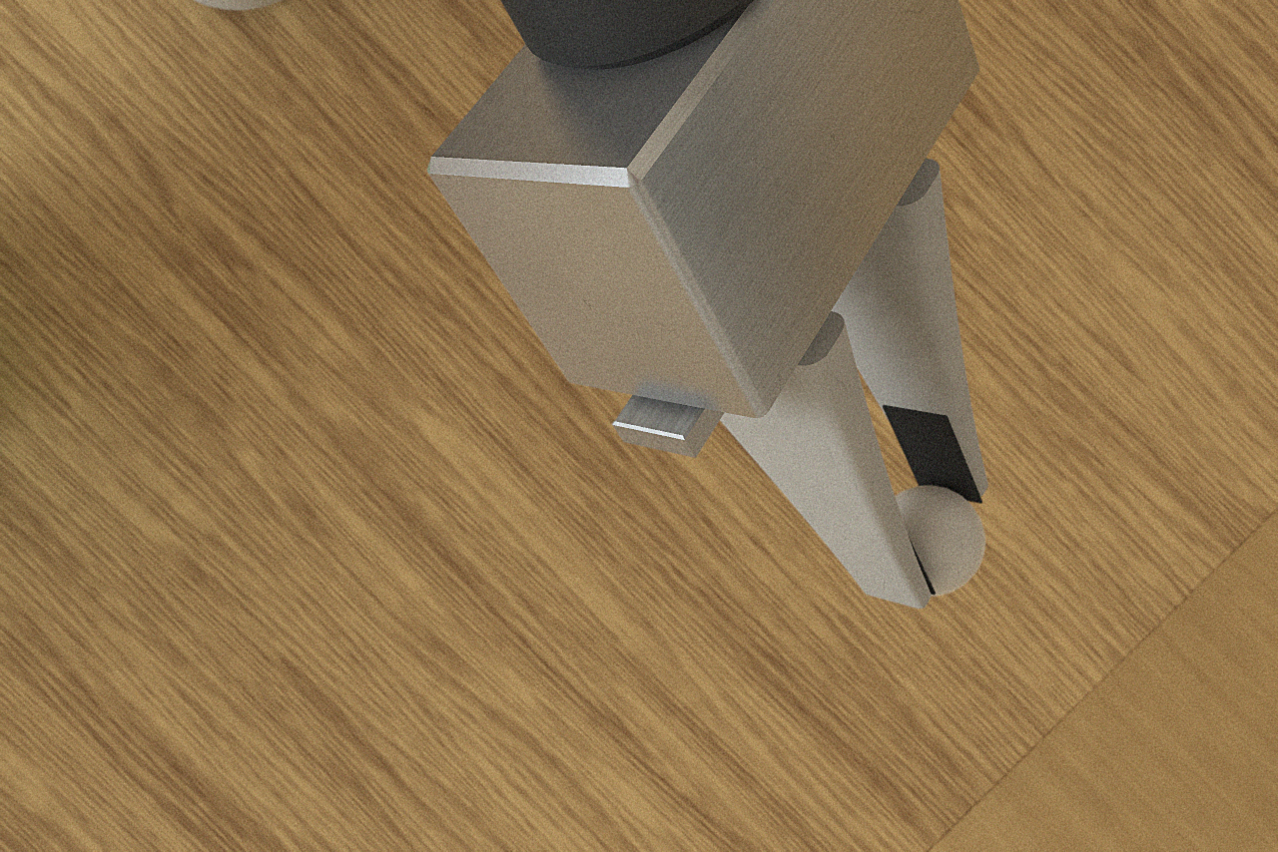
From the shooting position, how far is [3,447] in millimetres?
666

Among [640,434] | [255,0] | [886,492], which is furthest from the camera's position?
[255,0]

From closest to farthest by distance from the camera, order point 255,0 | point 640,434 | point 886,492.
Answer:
point 640,434 < point 886,492 < point 255,0

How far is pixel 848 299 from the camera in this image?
30.2cm

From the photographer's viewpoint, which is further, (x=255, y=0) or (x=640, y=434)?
(x=255, y=0)

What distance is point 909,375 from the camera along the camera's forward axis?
0.313 meters

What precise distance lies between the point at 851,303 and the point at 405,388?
395 mm

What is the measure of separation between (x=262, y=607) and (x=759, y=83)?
50.8cm

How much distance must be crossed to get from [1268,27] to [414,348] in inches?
16.88

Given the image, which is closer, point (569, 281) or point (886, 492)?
point (569, 281)

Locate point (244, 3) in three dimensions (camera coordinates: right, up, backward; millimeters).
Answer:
(-182, 195, -649)

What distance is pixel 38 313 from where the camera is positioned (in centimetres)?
66.5

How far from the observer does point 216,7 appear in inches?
25.90

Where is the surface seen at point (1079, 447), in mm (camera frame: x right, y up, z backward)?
(208, -10, -665)

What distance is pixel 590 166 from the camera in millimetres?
206

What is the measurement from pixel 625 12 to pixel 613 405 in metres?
0.458

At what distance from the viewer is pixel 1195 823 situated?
143.3cm

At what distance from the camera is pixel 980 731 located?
66.8 cm

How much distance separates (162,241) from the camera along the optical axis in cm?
66.4

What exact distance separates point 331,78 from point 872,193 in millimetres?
469

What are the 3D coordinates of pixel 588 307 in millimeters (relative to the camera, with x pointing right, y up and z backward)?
(-8, 20, -237)

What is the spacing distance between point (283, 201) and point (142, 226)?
6.7cm
